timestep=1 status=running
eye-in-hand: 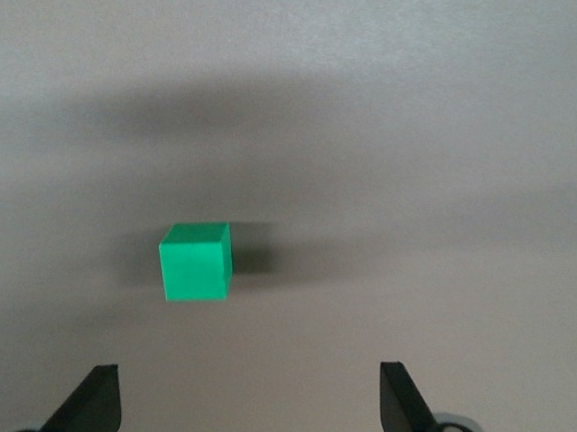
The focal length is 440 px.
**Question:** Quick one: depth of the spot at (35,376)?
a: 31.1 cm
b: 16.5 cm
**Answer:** a

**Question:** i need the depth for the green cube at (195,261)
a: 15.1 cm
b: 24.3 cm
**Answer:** b

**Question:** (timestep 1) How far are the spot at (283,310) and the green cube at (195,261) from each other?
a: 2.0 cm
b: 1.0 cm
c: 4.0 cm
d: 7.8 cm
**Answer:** d

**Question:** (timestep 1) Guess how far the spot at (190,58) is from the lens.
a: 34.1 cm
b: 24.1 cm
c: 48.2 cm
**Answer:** b

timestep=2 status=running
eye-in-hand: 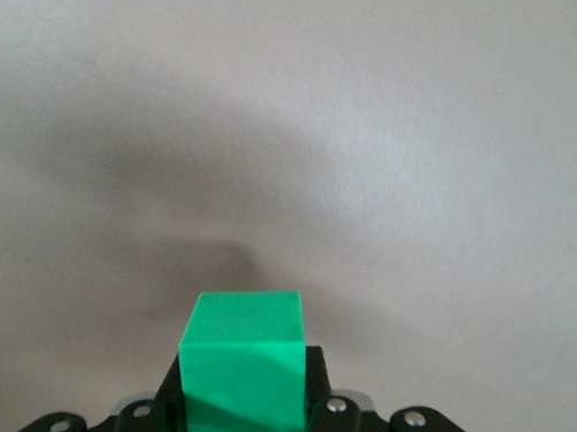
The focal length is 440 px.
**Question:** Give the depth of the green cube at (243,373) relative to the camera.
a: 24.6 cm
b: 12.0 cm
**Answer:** b

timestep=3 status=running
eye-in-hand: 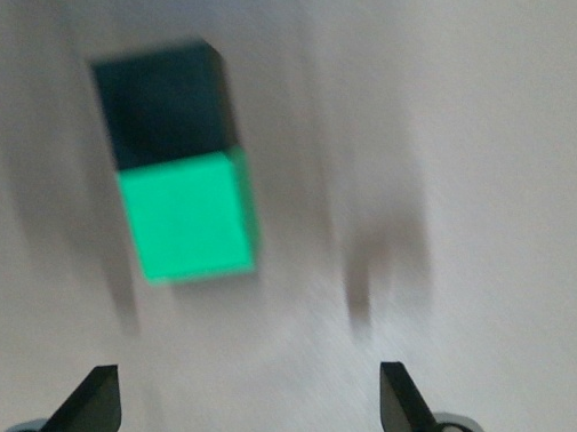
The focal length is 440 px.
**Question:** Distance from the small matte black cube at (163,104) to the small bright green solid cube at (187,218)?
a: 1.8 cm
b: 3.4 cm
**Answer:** b

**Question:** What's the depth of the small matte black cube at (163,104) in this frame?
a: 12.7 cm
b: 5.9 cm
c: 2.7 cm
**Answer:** a

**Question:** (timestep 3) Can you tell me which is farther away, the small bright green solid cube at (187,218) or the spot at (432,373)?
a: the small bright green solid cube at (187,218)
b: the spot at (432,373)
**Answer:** b

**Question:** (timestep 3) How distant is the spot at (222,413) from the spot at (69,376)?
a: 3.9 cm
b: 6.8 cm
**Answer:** b

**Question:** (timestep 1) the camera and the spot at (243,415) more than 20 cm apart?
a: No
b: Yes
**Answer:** b

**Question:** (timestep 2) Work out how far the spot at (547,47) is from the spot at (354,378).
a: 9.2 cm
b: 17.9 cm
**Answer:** b

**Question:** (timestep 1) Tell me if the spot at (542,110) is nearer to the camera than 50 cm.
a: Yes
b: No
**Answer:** a

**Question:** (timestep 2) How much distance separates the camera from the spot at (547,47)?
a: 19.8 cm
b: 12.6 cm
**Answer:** a

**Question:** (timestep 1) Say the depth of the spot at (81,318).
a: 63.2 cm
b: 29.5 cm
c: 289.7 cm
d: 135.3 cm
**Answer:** b

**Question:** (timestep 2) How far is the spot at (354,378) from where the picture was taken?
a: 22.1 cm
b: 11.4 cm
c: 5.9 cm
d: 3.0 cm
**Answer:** a

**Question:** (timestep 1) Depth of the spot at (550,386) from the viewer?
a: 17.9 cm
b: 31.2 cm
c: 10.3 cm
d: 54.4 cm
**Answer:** b

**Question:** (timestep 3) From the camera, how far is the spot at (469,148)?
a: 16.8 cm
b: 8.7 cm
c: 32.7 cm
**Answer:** a

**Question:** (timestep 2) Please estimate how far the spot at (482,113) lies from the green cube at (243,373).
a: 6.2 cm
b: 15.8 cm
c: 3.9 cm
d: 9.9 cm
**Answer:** b

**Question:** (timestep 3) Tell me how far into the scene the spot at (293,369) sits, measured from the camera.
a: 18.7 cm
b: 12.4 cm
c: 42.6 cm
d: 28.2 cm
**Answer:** a

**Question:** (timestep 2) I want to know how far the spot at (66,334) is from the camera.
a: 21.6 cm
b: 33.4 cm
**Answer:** a

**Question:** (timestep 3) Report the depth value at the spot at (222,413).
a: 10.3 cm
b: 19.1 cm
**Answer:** b

